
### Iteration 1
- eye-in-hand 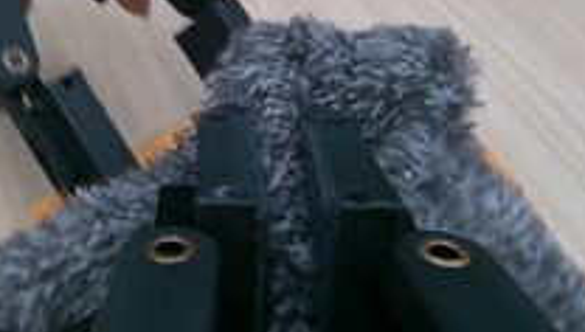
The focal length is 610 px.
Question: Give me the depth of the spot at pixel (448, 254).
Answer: 7.3 centimeters


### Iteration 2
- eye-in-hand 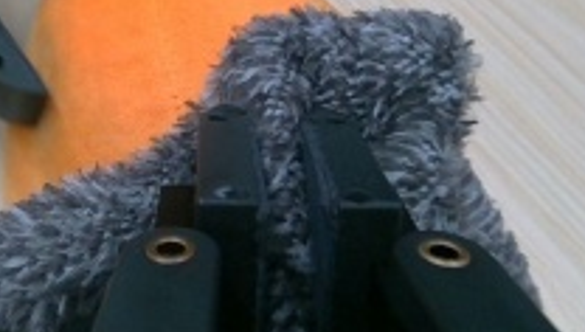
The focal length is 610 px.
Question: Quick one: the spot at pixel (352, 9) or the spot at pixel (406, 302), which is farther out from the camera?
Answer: the spot at pixel (352, 9)

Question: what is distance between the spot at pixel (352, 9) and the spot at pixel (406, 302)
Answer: 27.0 centimeters


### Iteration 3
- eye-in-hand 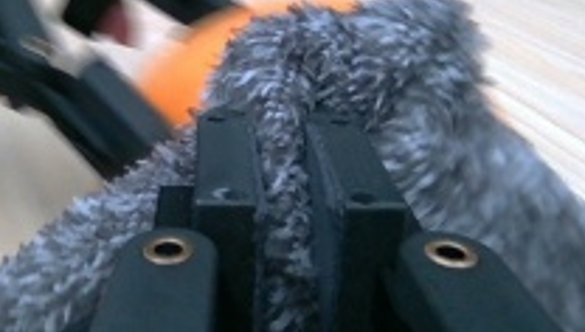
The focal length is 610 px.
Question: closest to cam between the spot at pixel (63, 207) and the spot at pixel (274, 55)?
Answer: the spot at pixel (274, 55)

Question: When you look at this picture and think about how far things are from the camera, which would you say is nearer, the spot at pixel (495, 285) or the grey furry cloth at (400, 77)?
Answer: the spot at pixel (495, 285)

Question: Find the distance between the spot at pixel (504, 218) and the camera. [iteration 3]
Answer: 10.4 centimeters


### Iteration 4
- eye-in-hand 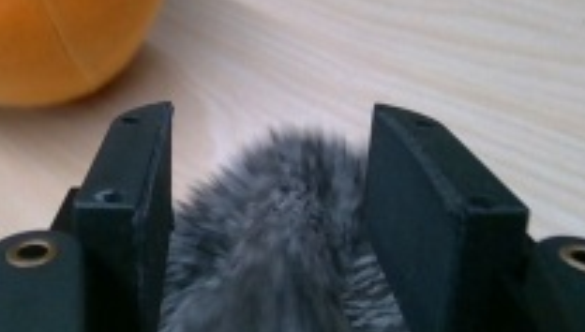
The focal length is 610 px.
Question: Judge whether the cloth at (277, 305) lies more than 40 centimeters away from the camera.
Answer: no

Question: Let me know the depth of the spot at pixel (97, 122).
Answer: 25.0 centimeters

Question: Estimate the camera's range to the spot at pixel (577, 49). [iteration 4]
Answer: 26.5 centimeters

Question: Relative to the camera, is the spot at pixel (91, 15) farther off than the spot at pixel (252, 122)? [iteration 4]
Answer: no

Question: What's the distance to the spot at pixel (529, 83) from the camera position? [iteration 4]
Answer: 25.2 centimeters

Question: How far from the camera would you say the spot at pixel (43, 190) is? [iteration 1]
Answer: 22.8 centimeters

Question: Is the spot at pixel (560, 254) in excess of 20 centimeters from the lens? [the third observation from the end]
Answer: yes

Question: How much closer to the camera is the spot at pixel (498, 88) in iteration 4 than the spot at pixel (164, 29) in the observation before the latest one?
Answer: 14.4 centimeters

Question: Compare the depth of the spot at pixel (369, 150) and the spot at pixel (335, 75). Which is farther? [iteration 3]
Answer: the spot at pixel (335, 75)

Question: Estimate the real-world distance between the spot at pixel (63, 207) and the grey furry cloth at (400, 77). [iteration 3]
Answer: 20.3 centimeters

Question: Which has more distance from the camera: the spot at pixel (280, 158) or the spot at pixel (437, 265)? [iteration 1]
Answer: the spot at pixel (280, 158)

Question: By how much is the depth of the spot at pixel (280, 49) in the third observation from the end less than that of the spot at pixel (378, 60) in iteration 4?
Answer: 16.1 centimeters

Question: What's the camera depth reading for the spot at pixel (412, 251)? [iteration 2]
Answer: 7.3 centimeters

